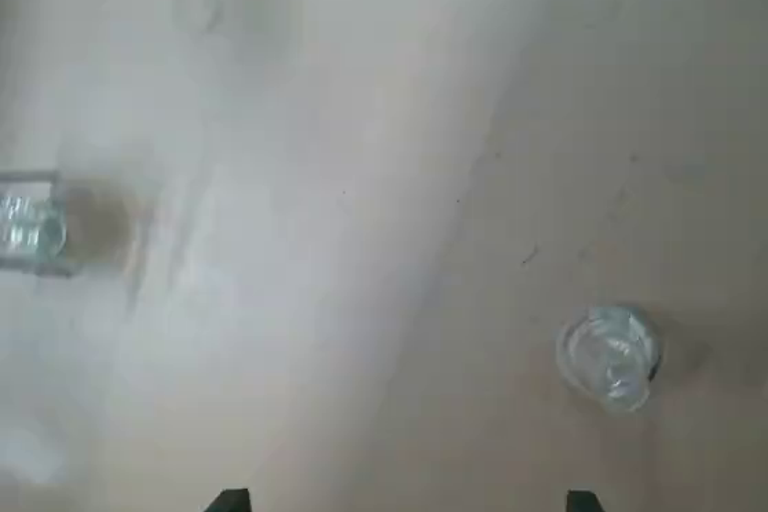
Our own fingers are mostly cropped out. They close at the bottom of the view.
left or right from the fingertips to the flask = right
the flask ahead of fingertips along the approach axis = 13.4 inches
